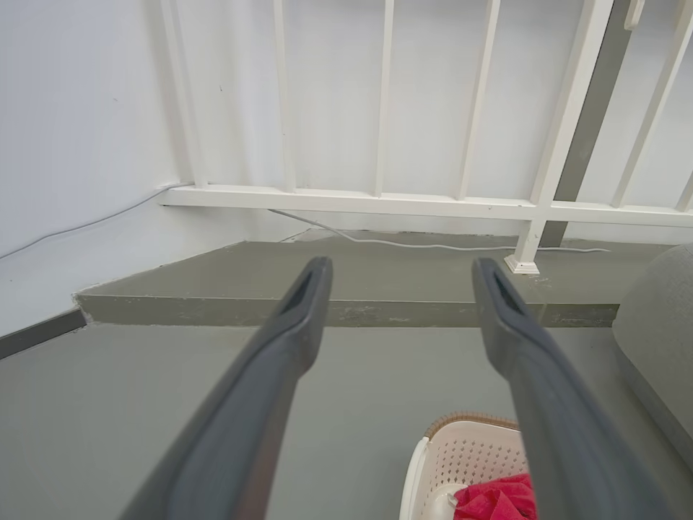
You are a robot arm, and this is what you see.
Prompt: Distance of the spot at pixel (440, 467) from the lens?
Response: 45.5 centimeters

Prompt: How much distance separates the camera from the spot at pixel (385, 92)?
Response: 65.1 centimeters

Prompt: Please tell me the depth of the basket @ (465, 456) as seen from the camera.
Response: 46.0 centimeters

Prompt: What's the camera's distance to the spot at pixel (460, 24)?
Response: 71.5 centimeters

